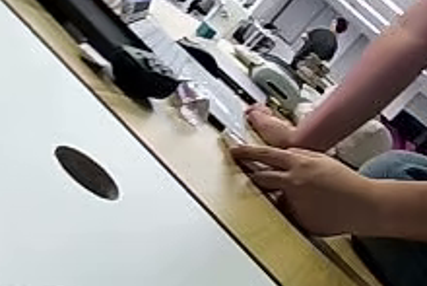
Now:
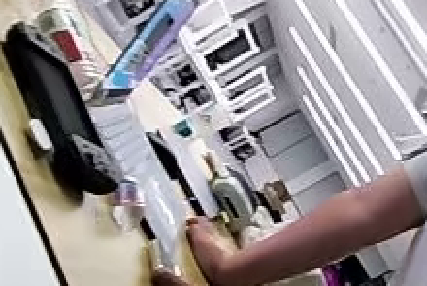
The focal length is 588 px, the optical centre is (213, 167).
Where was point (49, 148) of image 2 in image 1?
[106, 65]
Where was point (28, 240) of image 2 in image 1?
[129, 142]
